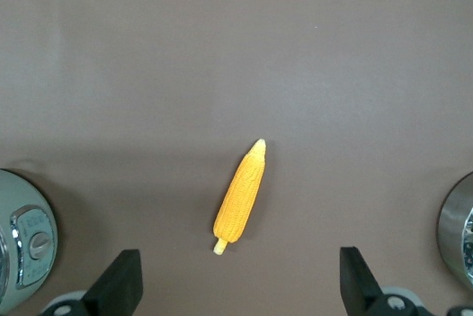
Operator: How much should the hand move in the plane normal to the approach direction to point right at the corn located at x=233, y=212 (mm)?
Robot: 38 mm to the left, 131 mm down
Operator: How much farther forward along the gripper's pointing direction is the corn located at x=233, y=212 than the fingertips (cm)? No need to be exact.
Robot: 40 cm
